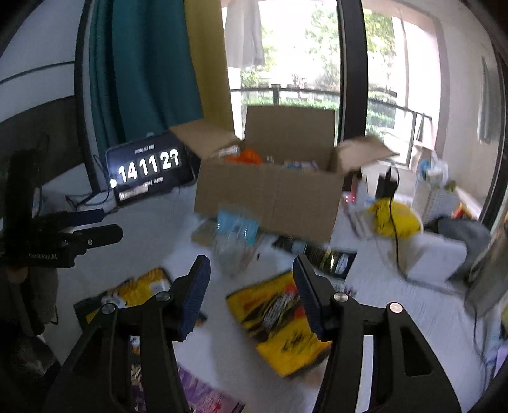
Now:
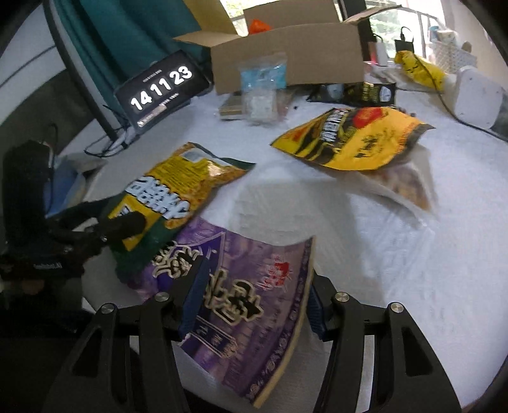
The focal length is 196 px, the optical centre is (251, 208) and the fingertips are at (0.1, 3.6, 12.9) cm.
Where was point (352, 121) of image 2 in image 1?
[293, 311]
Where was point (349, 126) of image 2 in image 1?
[288, 316]
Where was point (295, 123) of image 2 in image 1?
[252, 281]
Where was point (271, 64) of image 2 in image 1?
[247, 219]
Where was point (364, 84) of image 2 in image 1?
[326, 253]
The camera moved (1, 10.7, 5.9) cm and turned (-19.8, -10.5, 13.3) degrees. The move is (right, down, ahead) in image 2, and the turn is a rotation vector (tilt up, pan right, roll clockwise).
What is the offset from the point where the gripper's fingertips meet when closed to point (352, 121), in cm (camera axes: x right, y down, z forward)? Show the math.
Match in image 1: (293, 311)
Lens distortion: too large to triangulate
Depth by eye ~ 14.7 cm
Right of the camera ~ 9.2 cm
Down from the camera ~ -7.8 cm
Offset = (right, down, depth) - fingertips = (9.2, -7.8, 14.7) - (0.1, 3.6, 12.9) = (9.1, -11.4, 1.8) cm
Would closing now pinch that exact spot? no
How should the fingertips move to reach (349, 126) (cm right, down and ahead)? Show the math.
Match in image 1: (288, 316)
Lens distortion: too large to triangulate
Depth by eye ~ 14.7 cm
Right of the camera ~ 8.7 cm
Down from the camera ~ -7.2 cm
Offset = (right, down, depth) - fingertips = (8.7, -7.2, 14.7) - (0.1, 3.6, 12.9) = (8.6, -10.8, 1.8) cm
Would closing now pinch that exact spot? no
